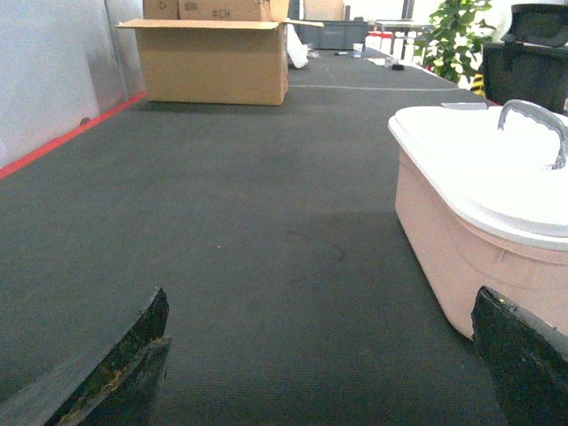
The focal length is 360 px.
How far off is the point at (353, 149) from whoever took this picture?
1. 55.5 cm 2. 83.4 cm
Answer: 2.
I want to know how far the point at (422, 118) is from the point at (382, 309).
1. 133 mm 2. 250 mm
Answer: 2.
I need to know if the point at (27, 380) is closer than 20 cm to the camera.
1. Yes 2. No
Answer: 2.
